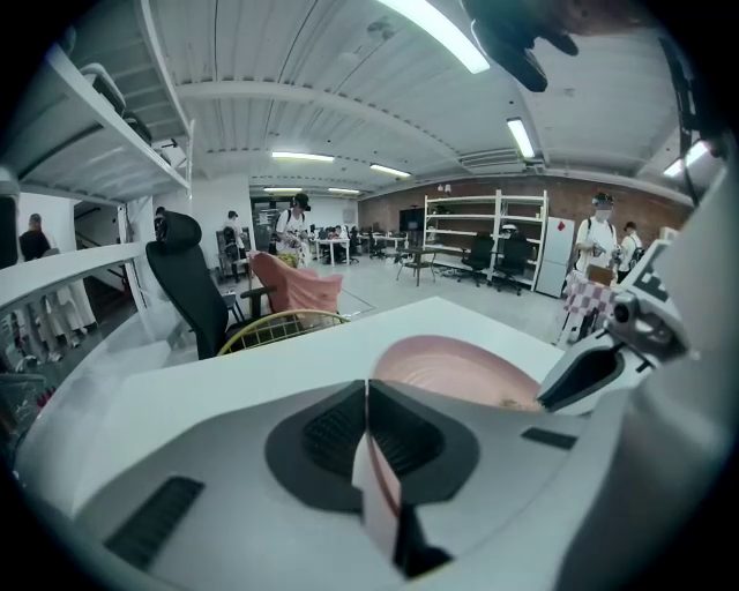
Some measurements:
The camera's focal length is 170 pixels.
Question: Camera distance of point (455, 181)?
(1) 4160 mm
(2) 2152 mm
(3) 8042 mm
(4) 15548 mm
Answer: 1

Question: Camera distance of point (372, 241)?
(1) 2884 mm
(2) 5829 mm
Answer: 2

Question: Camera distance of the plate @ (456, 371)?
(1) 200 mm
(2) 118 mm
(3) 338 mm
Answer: 1

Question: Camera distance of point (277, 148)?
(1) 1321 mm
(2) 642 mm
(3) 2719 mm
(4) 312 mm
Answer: 3

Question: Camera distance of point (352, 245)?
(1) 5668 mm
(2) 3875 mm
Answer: 1

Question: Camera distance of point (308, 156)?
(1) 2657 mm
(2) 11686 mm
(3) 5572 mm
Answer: 1

